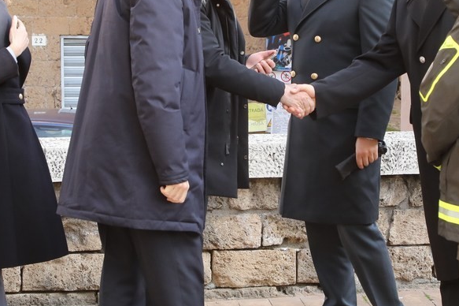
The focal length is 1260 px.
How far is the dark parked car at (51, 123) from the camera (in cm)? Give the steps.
Endpoints: (29, 116), (75, 115)
Actual size ≈ 38.1 cm
Size in pixels = √((75 - 29)² + (116 - 115)²) = 46 px
Distance = focal length × actual size / size in pixels = 1260 × 38.1 / 46 = 1043.6 cm
